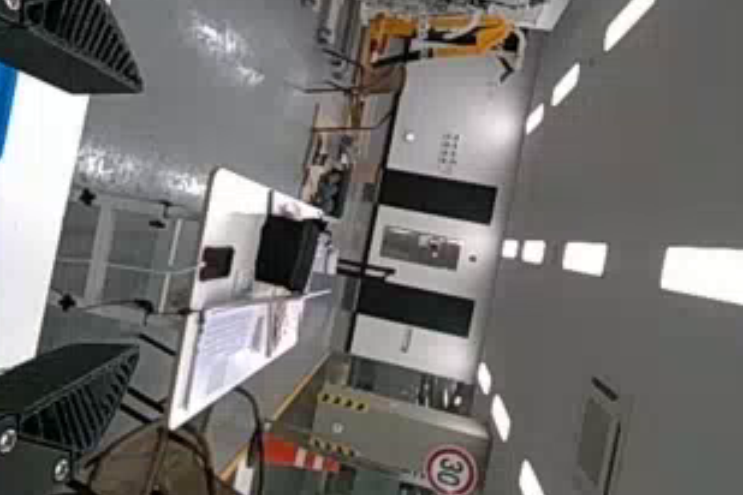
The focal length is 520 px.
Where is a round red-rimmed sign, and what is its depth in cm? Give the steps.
Pixel: (450, 467)
Edge pixels: (426, 470), (477, 470)
Size in the image = 477 - 426 = 51 px
Physical size: about 45.1 cm
Distance from the camera = focal length * physical size / size in the image = 520 * 45.1 / 51 = 459.8 cm
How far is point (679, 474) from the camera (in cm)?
273.2
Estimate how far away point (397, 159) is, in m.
9.160
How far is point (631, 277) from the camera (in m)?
3.761
